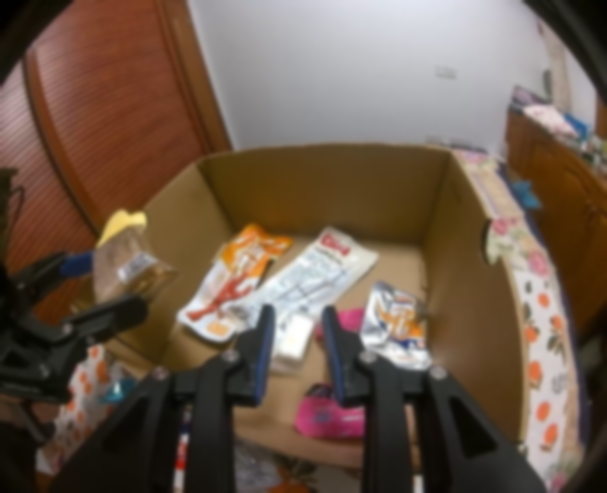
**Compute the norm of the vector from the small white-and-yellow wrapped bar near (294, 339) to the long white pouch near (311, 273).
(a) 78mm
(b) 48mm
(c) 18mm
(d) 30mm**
a

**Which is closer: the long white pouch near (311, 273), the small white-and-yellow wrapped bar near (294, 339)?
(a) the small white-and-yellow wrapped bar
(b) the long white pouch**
a

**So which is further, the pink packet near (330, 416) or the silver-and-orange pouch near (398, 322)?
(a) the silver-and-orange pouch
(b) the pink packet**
a

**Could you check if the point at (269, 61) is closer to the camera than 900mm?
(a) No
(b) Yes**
a

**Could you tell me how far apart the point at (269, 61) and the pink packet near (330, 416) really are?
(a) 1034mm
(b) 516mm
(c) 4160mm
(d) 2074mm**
d

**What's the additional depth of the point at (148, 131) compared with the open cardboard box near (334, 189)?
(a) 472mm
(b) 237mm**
a

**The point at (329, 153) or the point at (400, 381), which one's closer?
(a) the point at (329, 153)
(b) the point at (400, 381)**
b

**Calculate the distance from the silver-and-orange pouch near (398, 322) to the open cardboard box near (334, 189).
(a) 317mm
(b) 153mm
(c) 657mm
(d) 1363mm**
b

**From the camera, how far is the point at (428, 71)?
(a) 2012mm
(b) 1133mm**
b

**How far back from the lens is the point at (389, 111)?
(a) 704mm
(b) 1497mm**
b

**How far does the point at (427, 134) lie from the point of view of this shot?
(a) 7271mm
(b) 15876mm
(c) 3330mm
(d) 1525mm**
d

